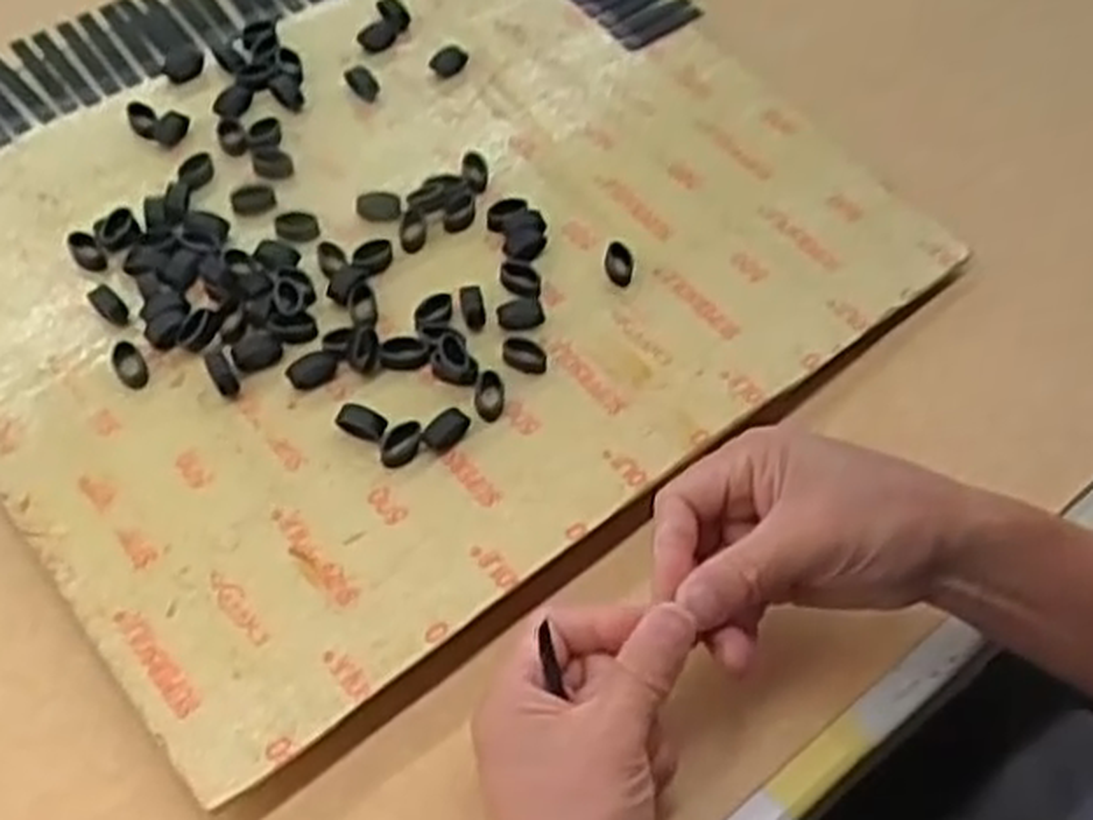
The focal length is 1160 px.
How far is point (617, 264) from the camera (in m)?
0.574
